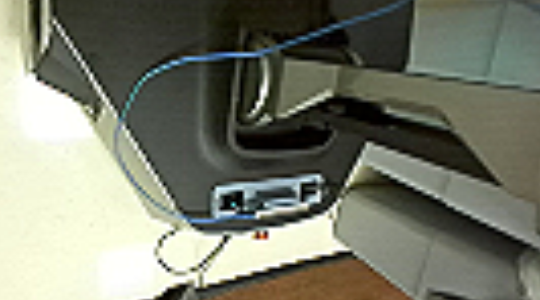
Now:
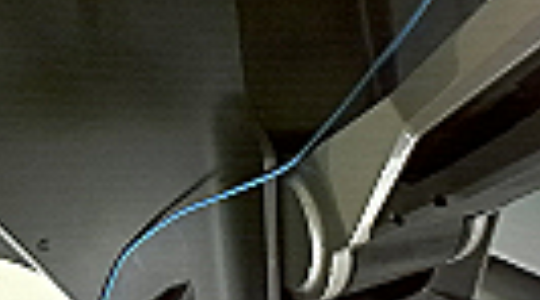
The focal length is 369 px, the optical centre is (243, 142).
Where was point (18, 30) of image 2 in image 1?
out of view
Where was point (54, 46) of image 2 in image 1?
out of view
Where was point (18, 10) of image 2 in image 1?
out of view
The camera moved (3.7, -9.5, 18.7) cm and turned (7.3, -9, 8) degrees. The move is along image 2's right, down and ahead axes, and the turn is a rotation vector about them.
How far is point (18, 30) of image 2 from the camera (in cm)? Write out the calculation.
Match in image 1: out of view, so can't triangulate
Depth by eye ≈ 29.9 cm
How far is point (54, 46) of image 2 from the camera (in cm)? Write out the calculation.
Match in image 1: out of view, so can't triangulate
Depth by eye ≈ 31.0 cm
